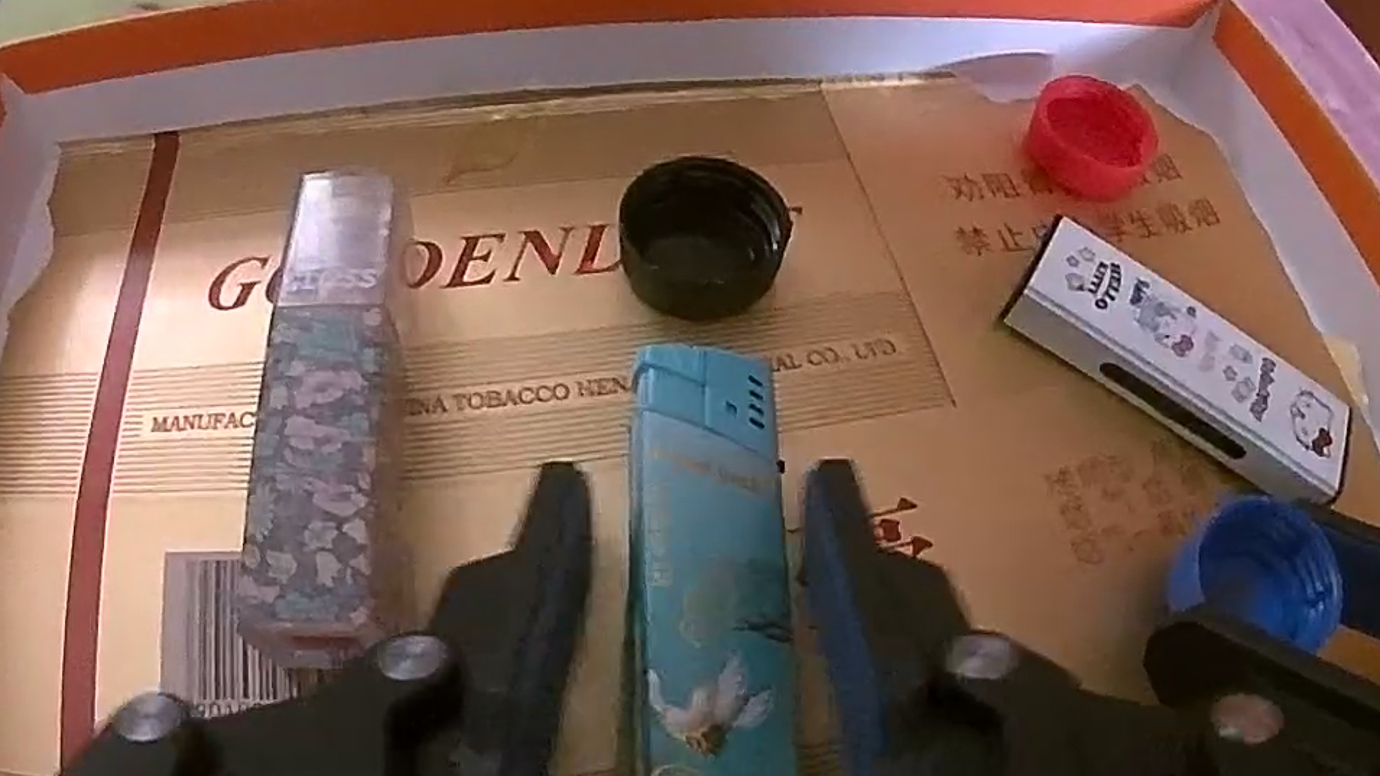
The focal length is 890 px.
With only leftward moves allowed in the camera's view, which of the red cap at (x=1093, y=139) or the black cap at (x=700, y=223) should be moved to close the gap between them?
a: the red cap
b: the black cap
a
Which direction, left or right from the camera's perspective, does the red cap at (x=1093, y=139) travel if someone pushes it directly away from the black cap at (x=700, y=223)?
a: right
b: left
a
Were the photo printed and hung upside down on a wall, which of the blue cap at (x=1255, y=562) or the red cap at (x=1093, y=139) would be seen nearer the floor?
a: the blue cap
b: the red cap
b
Measuring sideways from the blue cap at (x=1255, y=562), which edge of the frame, left or right, could a ruler reach in the shortest distance?
a: right
b: left
a
If this scene were split into depth-ordered layers for compositing, would the layer for the blue cap at (x=1255, y=562) sit above the layer for the red cap at (x=1093, y=139)?
a: yes
b: no
a
In pixel coordinates where y counts downward from the top row, which of the black cap at (x=700, y=223) or the blue cap at (x=1255, y=562) has the larger y value?
a: the blue cap
b: the black cap
a
